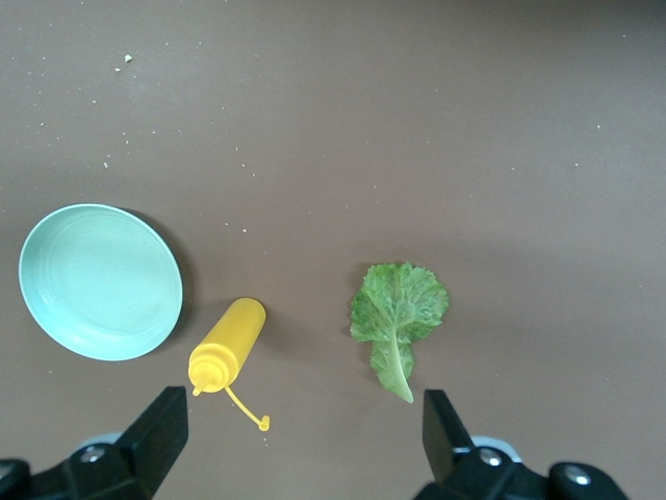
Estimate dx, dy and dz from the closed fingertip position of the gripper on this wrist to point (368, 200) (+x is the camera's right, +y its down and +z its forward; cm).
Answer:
(4.9, -11.9, 30.1)

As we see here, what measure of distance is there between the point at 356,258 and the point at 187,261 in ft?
0.68

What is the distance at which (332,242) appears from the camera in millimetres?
480

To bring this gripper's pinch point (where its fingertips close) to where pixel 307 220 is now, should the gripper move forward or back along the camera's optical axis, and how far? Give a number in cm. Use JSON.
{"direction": "forward", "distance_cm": 31.0}

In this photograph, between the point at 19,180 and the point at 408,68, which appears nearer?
the point at 408,68

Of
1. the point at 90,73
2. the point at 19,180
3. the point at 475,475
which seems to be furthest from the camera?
the point at 19,180

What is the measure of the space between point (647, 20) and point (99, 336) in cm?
71.6

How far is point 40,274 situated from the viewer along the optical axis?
0.49 meters

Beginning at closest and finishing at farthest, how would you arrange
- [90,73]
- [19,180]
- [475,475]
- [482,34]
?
1. [475,475]
2. [482,34]
3. [90,73]
4. [19,180]

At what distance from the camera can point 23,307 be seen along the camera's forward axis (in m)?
0.52

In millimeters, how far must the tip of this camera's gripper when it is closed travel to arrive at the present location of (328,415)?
409

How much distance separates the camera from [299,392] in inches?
20.99

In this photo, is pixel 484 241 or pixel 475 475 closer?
pixel 475 475

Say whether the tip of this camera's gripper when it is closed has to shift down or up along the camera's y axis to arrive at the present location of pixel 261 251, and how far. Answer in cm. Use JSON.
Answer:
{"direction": "up", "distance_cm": 6.0}

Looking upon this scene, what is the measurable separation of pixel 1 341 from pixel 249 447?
0.36 m

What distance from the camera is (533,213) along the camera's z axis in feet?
1.50

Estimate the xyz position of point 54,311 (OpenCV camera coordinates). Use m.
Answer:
(-0.355, 0.076, 0.504)

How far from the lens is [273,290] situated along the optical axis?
49.8 centimetres

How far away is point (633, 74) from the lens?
417 mm

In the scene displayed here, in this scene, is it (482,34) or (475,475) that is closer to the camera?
(475,475)

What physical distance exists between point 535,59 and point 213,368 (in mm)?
443

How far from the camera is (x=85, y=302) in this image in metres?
0.51

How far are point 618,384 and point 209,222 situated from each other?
55.0 centimetres

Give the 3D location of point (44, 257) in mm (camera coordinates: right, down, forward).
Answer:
(-355, 7, 486)

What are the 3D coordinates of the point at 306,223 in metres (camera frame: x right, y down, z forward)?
(-0.034, -0.033, 0.475)

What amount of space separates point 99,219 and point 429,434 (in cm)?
47.1

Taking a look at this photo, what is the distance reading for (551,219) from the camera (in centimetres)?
45.9
